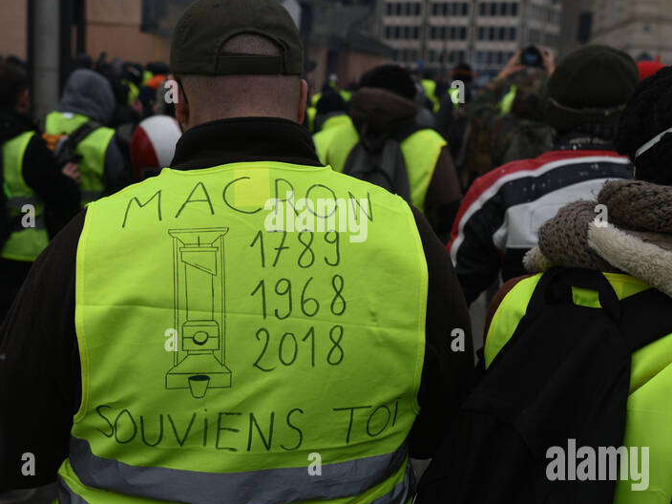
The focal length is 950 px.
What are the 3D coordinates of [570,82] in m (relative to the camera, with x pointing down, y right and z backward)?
(-0.59, 0.82, -3.34)

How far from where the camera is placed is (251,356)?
1776mm

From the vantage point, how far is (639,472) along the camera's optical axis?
1.61m

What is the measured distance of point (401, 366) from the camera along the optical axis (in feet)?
6.16

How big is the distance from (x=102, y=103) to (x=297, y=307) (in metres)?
4.34

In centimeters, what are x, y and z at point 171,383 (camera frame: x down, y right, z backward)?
(24, -31, -175)

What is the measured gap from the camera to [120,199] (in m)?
1.85

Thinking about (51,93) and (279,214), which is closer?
(279,214)

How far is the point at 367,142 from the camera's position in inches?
205

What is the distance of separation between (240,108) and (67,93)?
4.09 meters

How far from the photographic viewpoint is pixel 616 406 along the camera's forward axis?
1.61 meters

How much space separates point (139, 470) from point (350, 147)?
377cm

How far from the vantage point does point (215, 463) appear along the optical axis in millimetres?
1765

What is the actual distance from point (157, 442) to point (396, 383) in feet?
1.57

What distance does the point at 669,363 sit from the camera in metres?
1.62

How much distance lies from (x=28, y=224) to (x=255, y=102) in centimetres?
302

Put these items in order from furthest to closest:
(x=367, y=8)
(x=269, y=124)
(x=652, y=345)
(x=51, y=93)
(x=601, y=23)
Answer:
(x=367, y=8)
(x=601, y=23)
(x=51, y=93)
(x=269, y=124)
(x=652, y=345)

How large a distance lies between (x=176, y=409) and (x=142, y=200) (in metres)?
0.41

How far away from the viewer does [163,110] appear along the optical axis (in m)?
6.91

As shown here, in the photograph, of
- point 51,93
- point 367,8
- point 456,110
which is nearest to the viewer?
point 51,93

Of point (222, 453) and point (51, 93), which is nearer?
point (222, 453)

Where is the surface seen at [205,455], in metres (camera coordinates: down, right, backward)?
(0.38, -0.25, -1.77)
